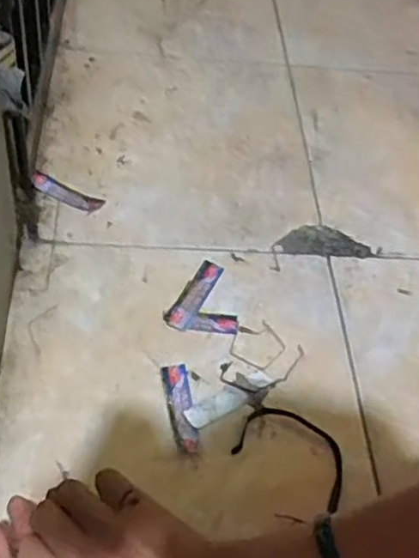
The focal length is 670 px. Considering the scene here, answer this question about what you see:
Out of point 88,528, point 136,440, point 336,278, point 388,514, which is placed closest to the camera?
point 388,514

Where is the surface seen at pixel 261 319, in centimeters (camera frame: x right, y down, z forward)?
(5.4, 4.3, 69.7)

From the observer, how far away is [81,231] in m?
0.761

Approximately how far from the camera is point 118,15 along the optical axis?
42.39 inches

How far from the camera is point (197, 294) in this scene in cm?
71.2

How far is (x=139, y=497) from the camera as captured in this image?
424 millimetres

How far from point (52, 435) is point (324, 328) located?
29.6cm

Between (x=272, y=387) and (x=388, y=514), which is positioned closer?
(x=388, y=514)

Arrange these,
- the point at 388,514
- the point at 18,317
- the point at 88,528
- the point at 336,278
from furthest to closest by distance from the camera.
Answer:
the point at 336,278
the point at 18,317
the point at 88,528
the point at 388,514

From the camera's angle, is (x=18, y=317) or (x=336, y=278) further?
(x=336, y=278)

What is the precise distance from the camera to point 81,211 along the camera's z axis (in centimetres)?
78.1

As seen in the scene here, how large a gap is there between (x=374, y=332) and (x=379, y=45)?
0.629 meters

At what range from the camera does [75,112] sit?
898 mm

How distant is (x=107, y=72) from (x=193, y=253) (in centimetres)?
37.4

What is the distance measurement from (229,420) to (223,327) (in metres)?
0.108

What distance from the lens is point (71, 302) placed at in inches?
27.16

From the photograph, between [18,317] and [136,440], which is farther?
[18,317]

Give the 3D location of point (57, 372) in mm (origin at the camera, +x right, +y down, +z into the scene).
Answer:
(-146, 90, 634)

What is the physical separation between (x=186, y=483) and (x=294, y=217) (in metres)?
0.368

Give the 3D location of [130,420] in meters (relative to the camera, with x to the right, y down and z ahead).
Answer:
(-0.073, 0.130, 0.607)

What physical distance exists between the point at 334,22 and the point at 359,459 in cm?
80.1

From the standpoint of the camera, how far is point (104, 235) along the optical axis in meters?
0.761

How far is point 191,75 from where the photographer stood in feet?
3.289
